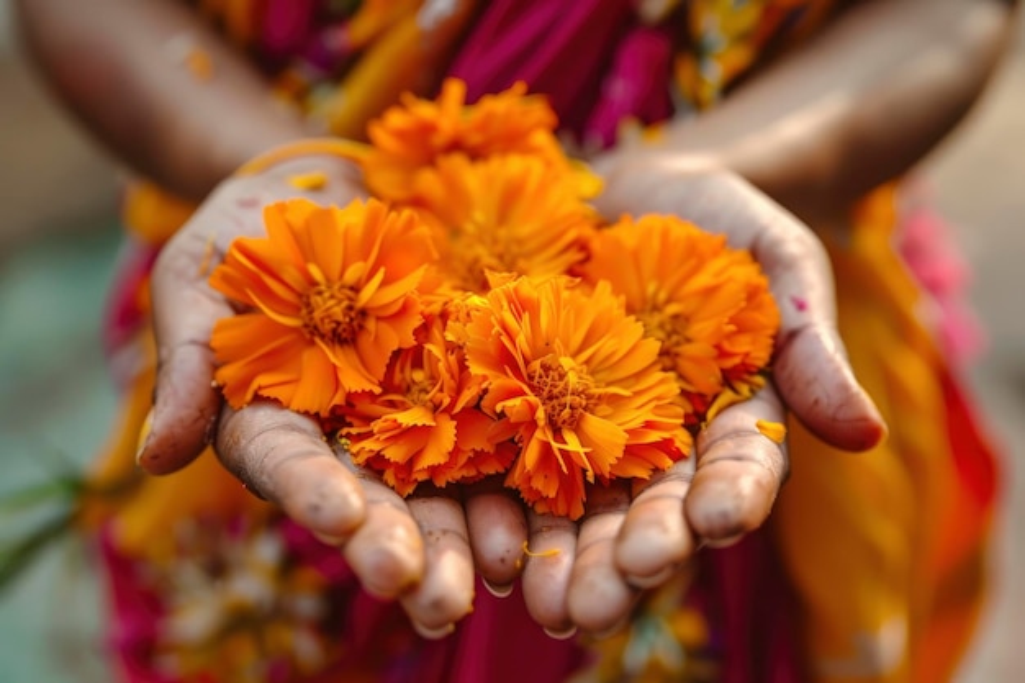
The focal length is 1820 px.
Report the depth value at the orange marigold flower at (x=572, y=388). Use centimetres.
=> 50.4 cm.
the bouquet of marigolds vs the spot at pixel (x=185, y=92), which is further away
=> The spot at pixel (x=185, y=92).
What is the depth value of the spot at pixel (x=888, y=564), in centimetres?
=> 61.9 cm.
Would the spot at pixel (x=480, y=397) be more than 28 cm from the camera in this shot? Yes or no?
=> Yes.
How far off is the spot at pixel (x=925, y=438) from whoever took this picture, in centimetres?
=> 64.2 cm.
